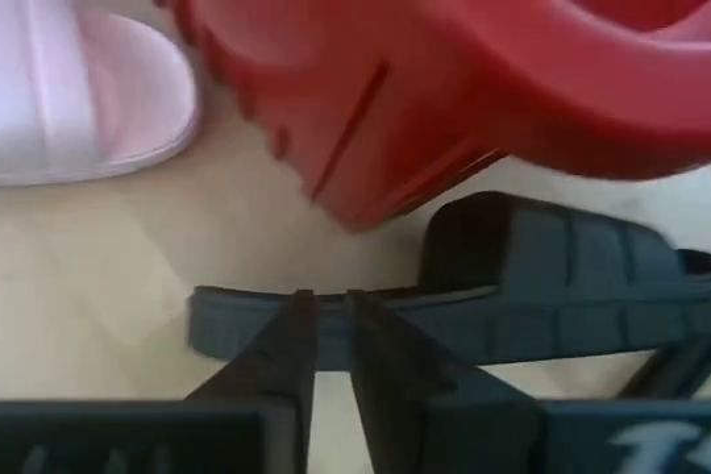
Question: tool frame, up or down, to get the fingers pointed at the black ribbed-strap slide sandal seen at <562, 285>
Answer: down

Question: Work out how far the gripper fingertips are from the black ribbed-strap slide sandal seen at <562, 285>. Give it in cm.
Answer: 11.0

